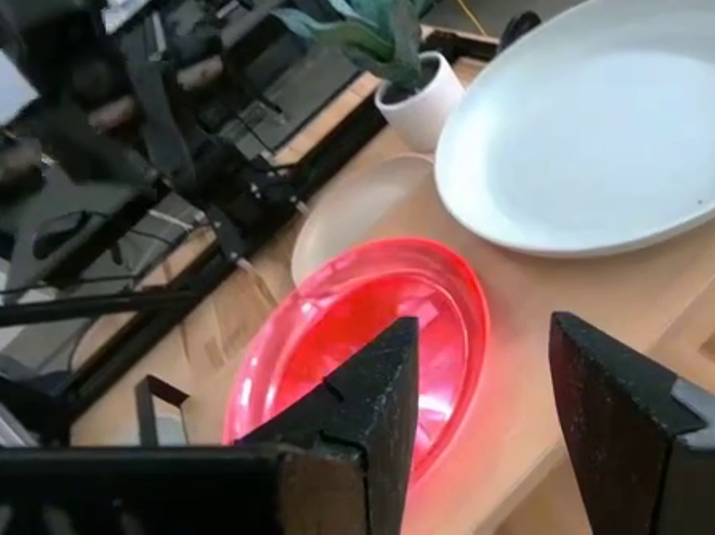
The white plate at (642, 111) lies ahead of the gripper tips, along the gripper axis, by twenty-one centimetres.
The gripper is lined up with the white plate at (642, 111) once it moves eleven centimetres to the right and three centimetres up.
